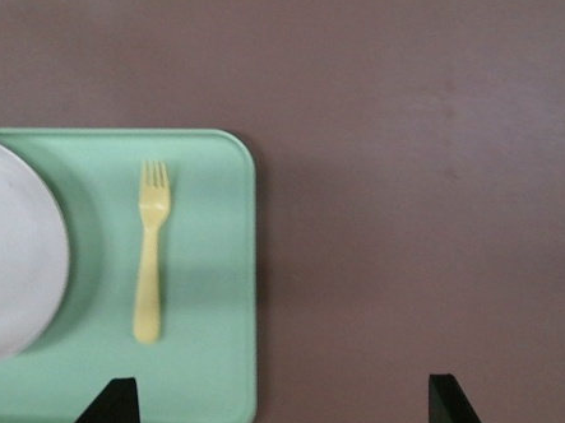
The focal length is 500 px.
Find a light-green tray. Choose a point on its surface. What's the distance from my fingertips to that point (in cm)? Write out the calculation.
Where the fingertips would meet: at (284, 382), depth: about 16.4 cm
Light-green tray: at (195, 376), depth: about 42.8 cm
Ahead = object depth - fingertip depth = 42.8 - 16.4 = 26.4 cm
Right of the fingertips: about -9.4 cm
Down from the fingertips: about 9.1 cm
Total distance = sqrt(ahead^2 + right^2 + down^2) = sqrt(26.4^2 + (-9.4)^2 + 9.1^2) = 29.5 cm
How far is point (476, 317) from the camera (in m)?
0.411
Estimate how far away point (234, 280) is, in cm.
41.8
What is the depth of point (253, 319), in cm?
41.9
